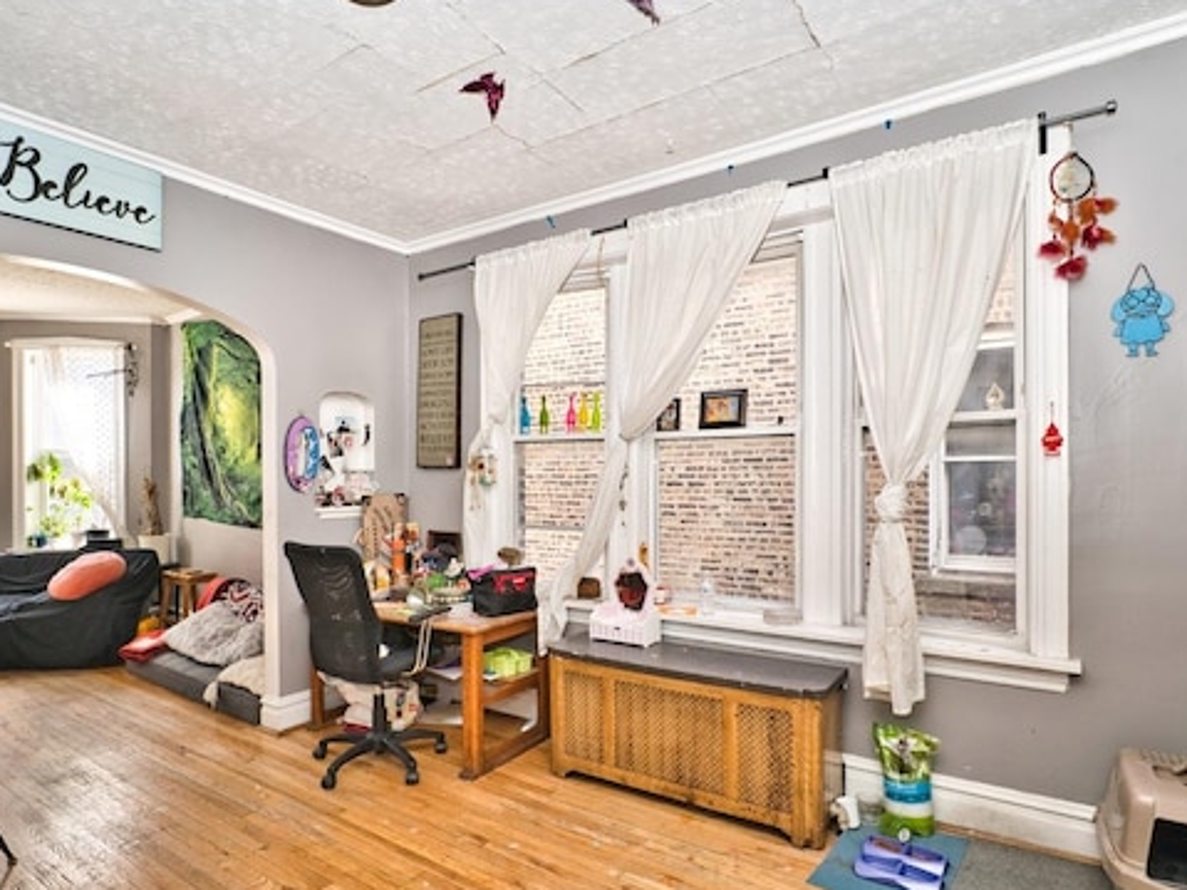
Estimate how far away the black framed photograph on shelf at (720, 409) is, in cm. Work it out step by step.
Opposite edges: (698, 407), (747, 407)
True size ≈ 23.7 cm
Apparent size = 747 - 698 = 49 px
Focal length ≈ 690 px
Distance from the camera = focal length * true size / apparent size = 690 * 23.7 / 49 = 333.7 cm
